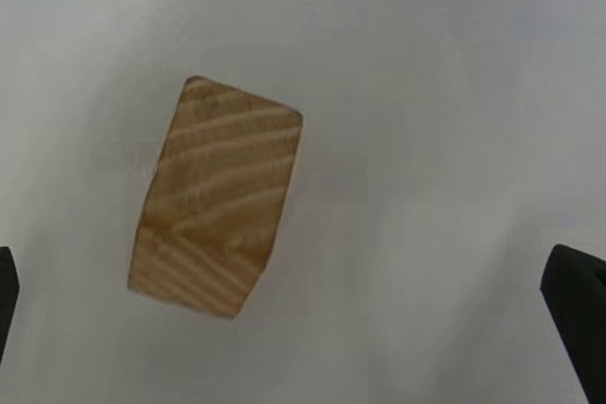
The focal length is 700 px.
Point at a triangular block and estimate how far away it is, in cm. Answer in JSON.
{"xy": [214, 198], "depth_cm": 13.2}
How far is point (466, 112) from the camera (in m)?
0.14
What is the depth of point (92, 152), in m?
0.15
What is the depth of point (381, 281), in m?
0.16
